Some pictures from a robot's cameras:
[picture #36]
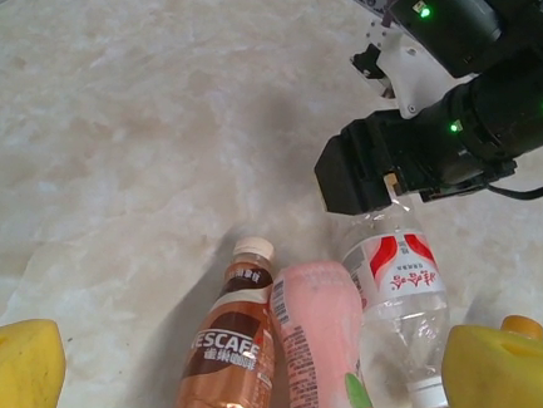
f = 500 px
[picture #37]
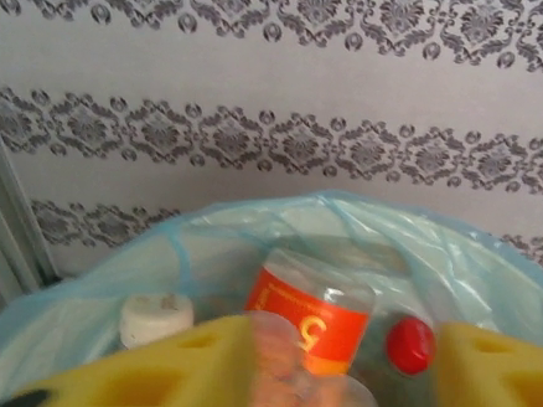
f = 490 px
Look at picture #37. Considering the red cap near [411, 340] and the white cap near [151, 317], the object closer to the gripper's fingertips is the white cap.
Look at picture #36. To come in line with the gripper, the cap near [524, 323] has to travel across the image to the left.
